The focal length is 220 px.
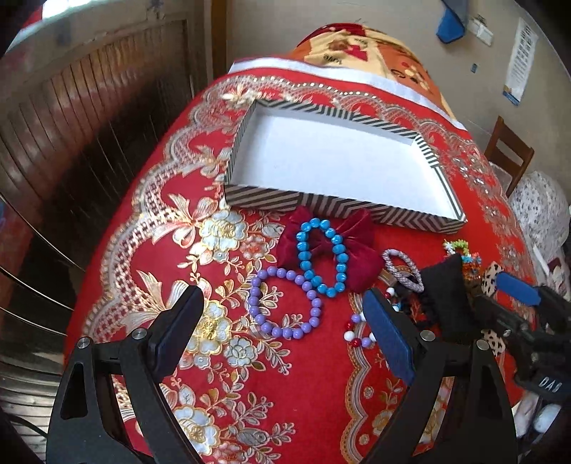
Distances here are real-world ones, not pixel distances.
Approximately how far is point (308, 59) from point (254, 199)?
0.46 m

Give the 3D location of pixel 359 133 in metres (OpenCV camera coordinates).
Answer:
(0.142, -0.188, 0.362)

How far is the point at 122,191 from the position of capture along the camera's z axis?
1.215 feet

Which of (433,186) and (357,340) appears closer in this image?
(357,340)

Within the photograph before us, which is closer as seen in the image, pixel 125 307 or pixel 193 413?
pixel 193 413

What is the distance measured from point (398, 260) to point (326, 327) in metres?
0.12

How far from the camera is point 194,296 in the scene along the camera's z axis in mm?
98

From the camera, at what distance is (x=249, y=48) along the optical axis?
608 millimetres

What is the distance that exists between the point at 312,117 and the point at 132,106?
37.8 cm

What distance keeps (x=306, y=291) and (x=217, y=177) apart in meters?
0.18

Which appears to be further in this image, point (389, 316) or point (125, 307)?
point (125, 307)

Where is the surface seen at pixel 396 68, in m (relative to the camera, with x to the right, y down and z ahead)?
(0.358, -0.520, 0.476)

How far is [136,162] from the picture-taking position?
1.314ft

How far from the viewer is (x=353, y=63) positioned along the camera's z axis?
43.3cm

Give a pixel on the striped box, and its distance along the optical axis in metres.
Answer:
[335, 168], 0.298 metres

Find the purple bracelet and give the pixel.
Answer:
(284, 303)

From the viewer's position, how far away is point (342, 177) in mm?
289

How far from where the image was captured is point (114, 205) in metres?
0.35

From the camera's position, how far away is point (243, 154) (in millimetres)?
277
